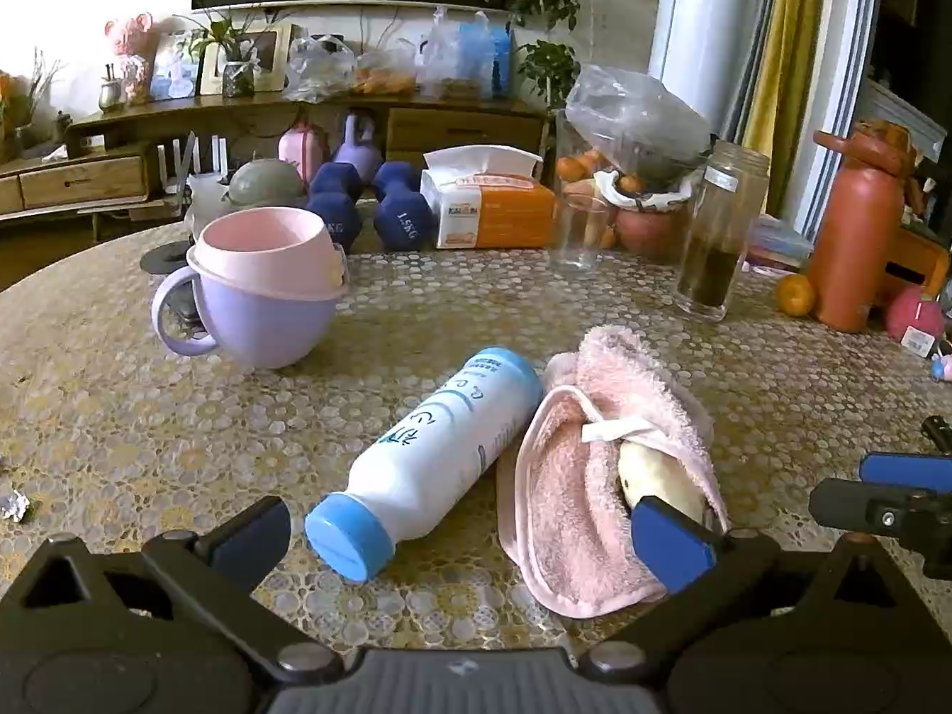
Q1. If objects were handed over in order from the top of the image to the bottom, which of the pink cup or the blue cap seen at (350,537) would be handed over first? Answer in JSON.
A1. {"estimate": "the pink cup"}

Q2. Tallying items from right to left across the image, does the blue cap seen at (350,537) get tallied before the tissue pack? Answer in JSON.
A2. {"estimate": "no"}

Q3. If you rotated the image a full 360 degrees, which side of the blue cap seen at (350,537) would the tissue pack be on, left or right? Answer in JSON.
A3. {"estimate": "right"}

